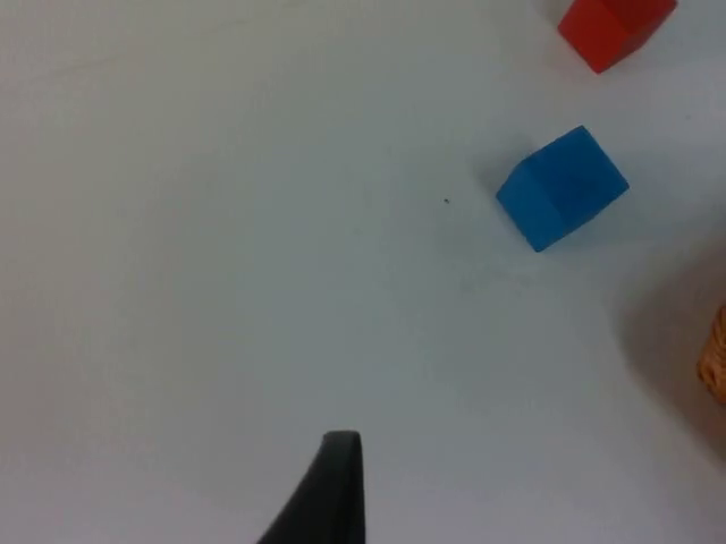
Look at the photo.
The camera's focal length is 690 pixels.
**Question:** Determine whether the blue cube near [562, 187] is narrower than 200 millimeters. Format: JSON
**Answer:** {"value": true}

**Question:** Along the viewing direction, how far away is the red cube near [613, 27] (mm)? Format: JSON
**Answer:** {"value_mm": 481}

